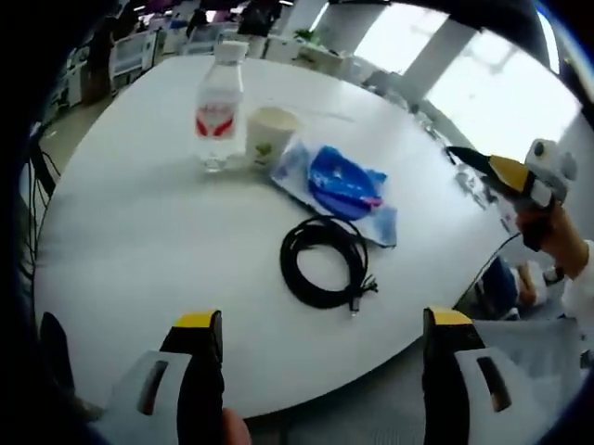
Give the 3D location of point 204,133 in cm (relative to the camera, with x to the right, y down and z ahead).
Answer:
(-13.1, -11.1, 18.5)

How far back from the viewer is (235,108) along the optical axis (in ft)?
0.590

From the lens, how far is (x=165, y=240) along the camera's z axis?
17.3cm

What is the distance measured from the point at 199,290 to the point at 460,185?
1.052m

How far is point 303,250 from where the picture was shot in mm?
239

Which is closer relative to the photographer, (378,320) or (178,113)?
(378,320)

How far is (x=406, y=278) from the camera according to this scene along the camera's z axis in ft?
0.935

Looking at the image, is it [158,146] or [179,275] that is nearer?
[179,275]

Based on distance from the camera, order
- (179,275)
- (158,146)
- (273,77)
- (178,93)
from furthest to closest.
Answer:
(273,77), (178,93), (158,146), (179,275)

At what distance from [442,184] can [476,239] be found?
240 mm

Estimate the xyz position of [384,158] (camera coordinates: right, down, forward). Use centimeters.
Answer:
(18.2, -18.4, 47.6)

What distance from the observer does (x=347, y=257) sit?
0.822 ft

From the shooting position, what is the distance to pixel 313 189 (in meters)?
0.285

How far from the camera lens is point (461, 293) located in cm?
33.3

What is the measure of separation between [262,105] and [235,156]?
8.70 inches

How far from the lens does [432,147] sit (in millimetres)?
859

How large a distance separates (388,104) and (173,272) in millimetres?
1364
